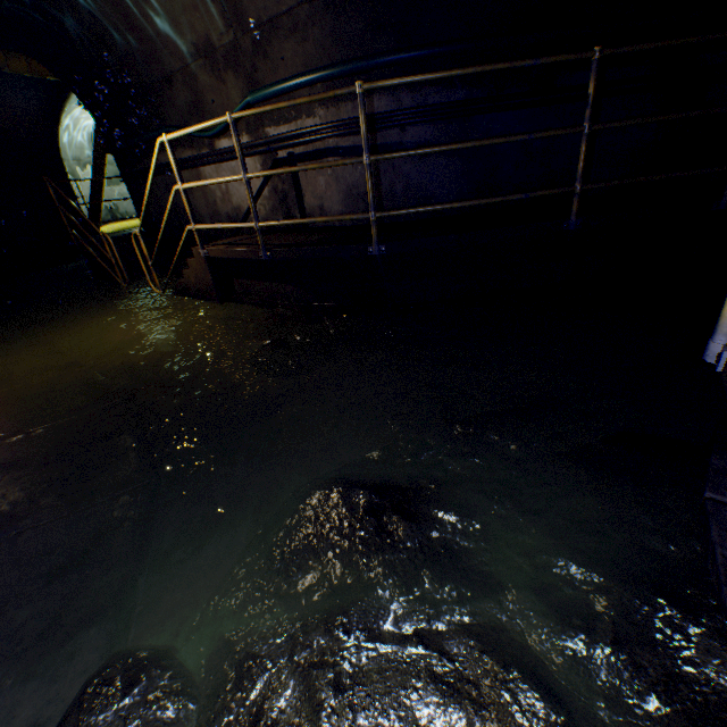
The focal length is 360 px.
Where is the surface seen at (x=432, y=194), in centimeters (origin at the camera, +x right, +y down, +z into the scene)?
(84, -207, 446)

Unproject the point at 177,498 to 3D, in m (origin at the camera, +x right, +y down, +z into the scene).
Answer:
(-1.14, 0.83, 2.23)

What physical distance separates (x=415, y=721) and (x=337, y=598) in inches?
21.6

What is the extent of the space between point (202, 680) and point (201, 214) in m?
7.23

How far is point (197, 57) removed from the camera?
4996mm

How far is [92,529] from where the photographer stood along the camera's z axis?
1914mm

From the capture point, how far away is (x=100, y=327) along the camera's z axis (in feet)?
18.2

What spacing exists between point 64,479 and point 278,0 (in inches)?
197

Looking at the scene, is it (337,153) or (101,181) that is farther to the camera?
(101,181)

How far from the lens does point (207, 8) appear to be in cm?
441

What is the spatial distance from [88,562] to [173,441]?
3.55ft

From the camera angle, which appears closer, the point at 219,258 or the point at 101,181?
the point at 219,258

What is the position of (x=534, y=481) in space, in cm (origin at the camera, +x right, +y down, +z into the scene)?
(88, 60, 187)

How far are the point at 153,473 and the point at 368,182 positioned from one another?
2826 mm

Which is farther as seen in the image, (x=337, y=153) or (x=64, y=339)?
(x=64, y=339)

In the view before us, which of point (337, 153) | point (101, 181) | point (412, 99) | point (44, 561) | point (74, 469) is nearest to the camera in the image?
point (44, 561)

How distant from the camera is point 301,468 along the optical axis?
233cm

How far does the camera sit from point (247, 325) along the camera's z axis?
474 centimetres

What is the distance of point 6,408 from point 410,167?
4672mm

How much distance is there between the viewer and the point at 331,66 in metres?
3.97

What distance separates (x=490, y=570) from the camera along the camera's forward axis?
58.1 inches

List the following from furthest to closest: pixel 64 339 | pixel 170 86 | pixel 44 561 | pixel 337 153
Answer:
1. pixel 170 86
2. pixel 64 339
3. pixel 337 153
4. pixel 44 561

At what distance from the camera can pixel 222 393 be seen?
331cm
